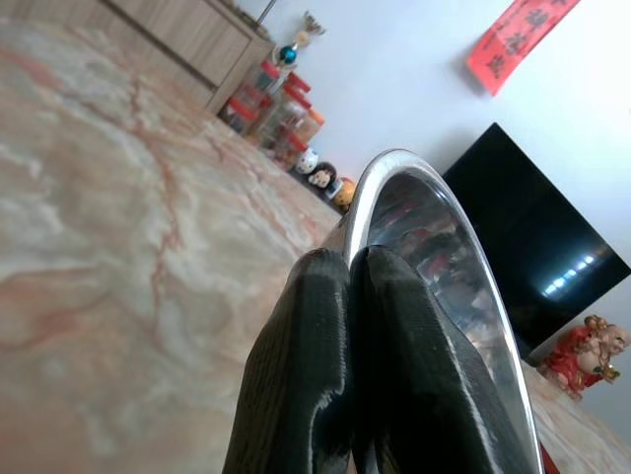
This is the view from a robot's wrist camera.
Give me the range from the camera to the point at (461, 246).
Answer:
Approximately 20.0 centimeters
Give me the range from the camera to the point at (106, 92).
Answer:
Approximately 51.0 centimeters
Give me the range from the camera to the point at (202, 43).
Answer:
Approximately 101.3 centimeters
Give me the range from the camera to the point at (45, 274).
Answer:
Approximately 24.5 centimeters
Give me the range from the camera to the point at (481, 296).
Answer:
Approximately 20.2 centimeters
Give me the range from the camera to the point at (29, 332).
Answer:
Approximately 21.0 centimeters
